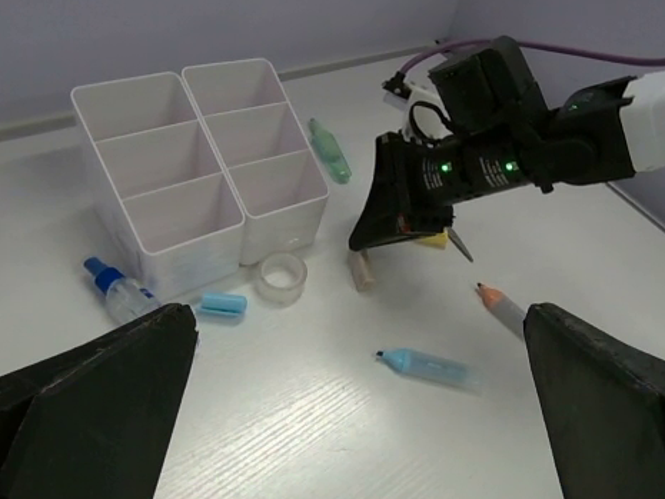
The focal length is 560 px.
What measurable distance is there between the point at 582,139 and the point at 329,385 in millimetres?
289

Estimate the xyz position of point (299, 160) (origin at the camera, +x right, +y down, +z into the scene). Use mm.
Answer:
(-32, -87, 559)

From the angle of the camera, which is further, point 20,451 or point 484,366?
point 484,366

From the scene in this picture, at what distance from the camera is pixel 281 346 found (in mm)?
508

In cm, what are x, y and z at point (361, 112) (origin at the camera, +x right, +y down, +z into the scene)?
(4.1, -19.1, 77.9)

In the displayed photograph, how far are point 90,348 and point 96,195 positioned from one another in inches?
18.39

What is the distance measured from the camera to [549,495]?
0.459 meters

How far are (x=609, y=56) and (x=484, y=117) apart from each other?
1.602ft

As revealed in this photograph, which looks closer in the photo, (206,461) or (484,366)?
(206,461)

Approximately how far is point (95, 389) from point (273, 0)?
0.730 meters

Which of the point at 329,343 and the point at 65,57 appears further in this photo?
the point at 65,57

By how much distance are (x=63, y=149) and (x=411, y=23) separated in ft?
1.927

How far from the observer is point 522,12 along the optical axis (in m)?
0.863

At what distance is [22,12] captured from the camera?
0.582m

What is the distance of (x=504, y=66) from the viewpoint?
405 mm

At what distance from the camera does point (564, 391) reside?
0.117 m

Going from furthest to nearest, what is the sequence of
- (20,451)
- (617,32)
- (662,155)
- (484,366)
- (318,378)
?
(617,32) > (484,366) > (318,378) > (662,155) > (20,451)

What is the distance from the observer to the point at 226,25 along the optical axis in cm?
72.9

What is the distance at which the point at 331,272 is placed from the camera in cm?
57.7

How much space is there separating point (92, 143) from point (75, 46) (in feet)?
0.762

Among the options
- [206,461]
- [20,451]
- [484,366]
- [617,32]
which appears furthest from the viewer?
[617,32]

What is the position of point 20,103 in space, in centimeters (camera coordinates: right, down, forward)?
(-34.5, -16.2, 64.8)

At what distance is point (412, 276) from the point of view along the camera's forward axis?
59.4 centimetres
